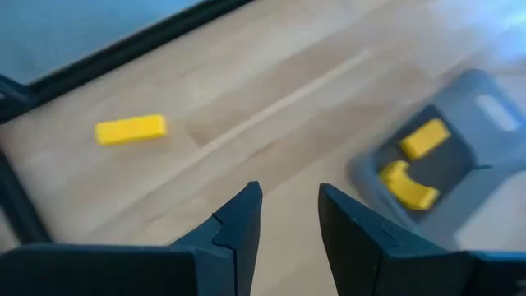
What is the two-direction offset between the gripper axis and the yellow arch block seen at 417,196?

right 18.6 centimetres, then down 11.7 centimetres

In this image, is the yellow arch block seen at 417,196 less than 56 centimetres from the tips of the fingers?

yes

